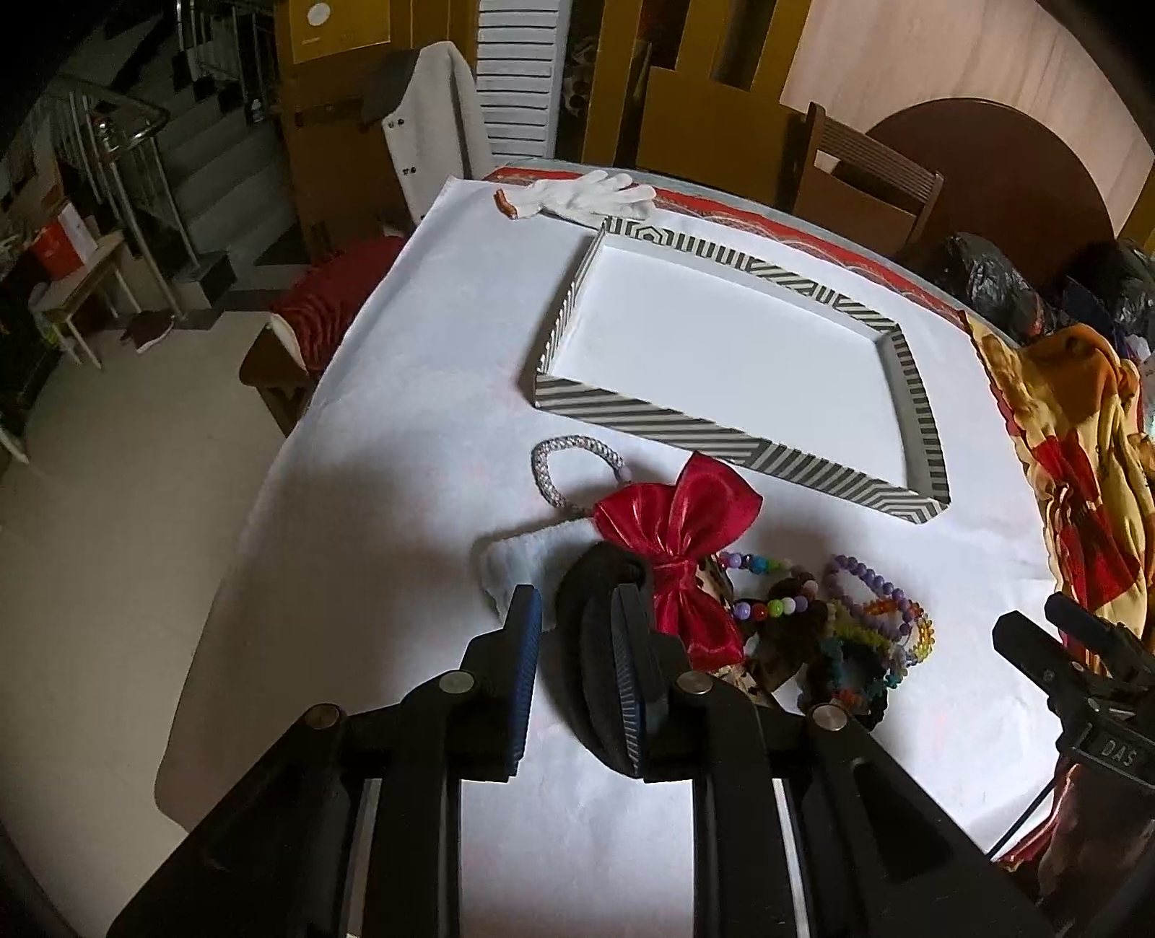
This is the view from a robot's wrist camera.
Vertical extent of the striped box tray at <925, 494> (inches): 1.4
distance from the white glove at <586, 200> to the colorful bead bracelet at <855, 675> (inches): 20.6
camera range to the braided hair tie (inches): 10.8
